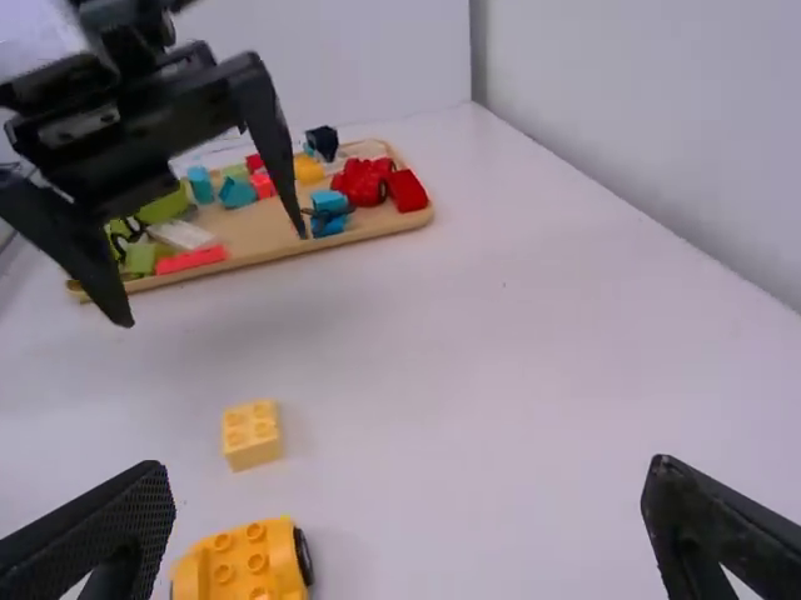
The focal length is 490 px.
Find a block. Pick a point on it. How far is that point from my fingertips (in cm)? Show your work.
Where the fingertips would meet: pixel (405, 485), depth ~ 9.5 cm
Block: pixel (252, 434), depth ~ 29.6 cm
Forward = object depth - fingertip depth = 29.6 - 9.5 = 20.1 cm
Right of the fingertips ~ -9.1 cm
Down from the fingertips ~ 4.3 cm
Distance = sqrt(forward**2 + right**2 + down**2) = sqrt(20.1**2 + (-9.1)**2 + 4.3**2) = 22.5 cm
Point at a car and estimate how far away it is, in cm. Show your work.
Location: (244, 565)
Edge pixels: (180, 558), (308, 558)
Span in the image = 308 - 180 = 128 px
Physical span ~ 5.9 cm
Depth = focal length * physical span / span in the image = 490 * 5.9 / 128 = 22.6 cm
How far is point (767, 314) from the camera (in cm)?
36.1
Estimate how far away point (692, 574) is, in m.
0.080
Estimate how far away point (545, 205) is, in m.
0.529
